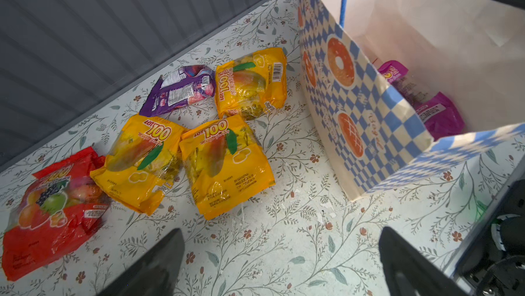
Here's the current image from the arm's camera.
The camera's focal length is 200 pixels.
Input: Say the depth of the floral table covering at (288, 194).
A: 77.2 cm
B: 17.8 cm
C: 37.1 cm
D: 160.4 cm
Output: C: 37.1 cm
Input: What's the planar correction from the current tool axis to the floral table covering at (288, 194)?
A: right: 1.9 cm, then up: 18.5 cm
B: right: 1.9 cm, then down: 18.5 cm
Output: B: right: 1.9 cm, then down: 18.5 cm
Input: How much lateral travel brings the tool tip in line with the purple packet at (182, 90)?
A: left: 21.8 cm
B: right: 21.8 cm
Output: A: left: 21.8 cm
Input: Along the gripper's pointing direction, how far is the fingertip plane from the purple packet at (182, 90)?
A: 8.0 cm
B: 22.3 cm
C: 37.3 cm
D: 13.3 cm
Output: C: 37.3 cm
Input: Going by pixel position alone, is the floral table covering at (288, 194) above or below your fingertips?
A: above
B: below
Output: A: above
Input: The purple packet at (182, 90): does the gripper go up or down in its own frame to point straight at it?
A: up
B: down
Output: B: down
